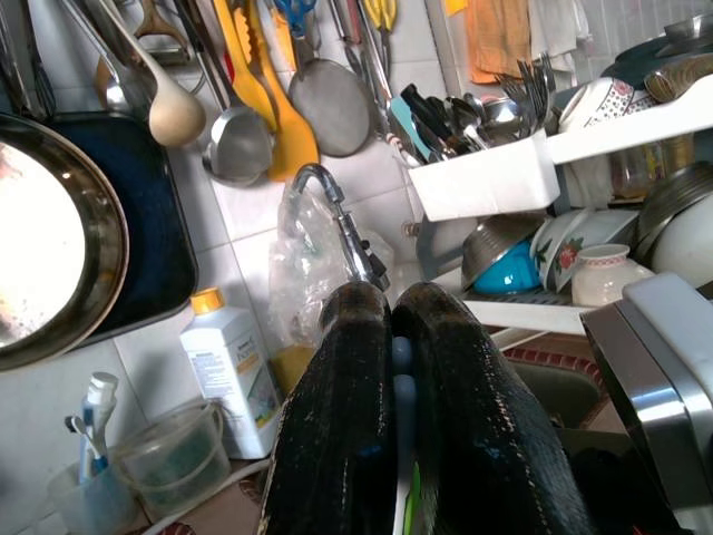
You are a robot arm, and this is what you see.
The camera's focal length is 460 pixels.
[request] How far off is point (54,113) from whoever took this picture (m)?
[reply] ~0.506 m.
[request] How much distance lies between point (430,212) and point (207,100), point to point (m)?
[reply] ~0.379 m.
[request] Say which is nearer to the lens: point (207,100) or point (693,119).
[reply] Point (693,119).
[request] Is it point (593,229) or point (113,298) that's closer to the camera?
[reply] Point (113,298).
[request] In this image, is point (290,140) over 0.4 m away from the camera? (Y/N)
[reply] Y.
[request] Estimate the true distance between point (593,229) and point (113,298). Report lengths in m.
[reply] ~0.661 m.
